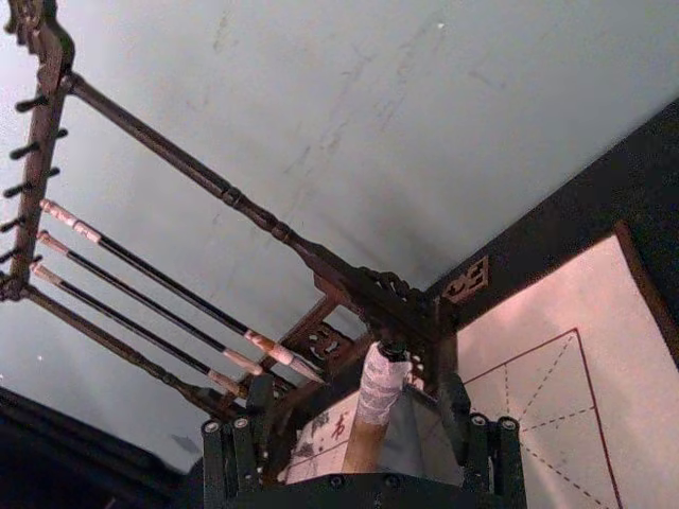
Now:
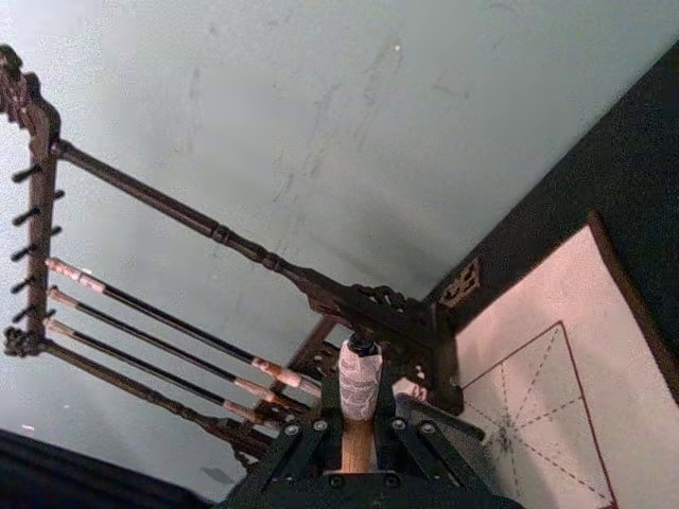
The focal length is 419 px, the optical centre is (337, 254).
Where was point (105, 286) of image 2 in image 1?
[101, 237]
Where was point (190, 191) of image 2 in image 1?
[199, 150]
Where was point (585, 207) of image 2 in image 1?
[612, 216]
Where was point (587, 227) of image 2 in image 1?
[613, 236]
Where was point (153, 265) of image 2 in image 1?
[149, 223]
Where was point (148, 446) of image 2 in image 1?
[118, 408]
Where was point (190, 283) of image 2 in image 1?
[185, 247]
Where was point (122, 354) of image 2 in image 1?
[109, 310]
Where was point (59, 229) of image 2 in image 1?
[58, 170]
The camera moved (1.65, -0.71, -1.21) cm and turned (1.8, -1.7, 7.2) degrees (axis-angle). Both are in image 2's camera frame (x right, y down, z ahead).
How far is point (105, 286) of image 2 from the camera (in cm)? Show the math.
Match in image 1: (101, 237)
Lens distortion: small
Without the rotation = (101, 237) rotated by (-1.8, 1.7, -7.2) degrees = (118, 279)
Parallax in x = 118 - 105 = 13 px
Pixels from centre = 118 - 337 = -219 px
Depth = (focal length × move right - pixels from centre × move ahead) / parallax = (419 × 1.65 - (-219) × (-1.21)) / 13 = (691.35 - 264.99) / 13 = 426.36 / 13 = 32.8 cm
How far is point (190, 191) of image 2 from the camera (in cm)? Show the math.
Match in image 1: (199, 150)
Lens distortion: small
Without the rotation = (199, 150) rotated by (-1.8, 1.7, -7.2) degrees = (203, 182)
Parallax in x = 203 - 190 = 13 px
Pixels from centre = 203 - 337 = -134 px
Depth = (focal length × move right - pixels from centre × move ahead) / parallax = (419 × 1.65 - (-134) × (-1.21)) / 13 = (691.35 - 162.14) / 13 = 529.21 / 13 = 40.7 cm
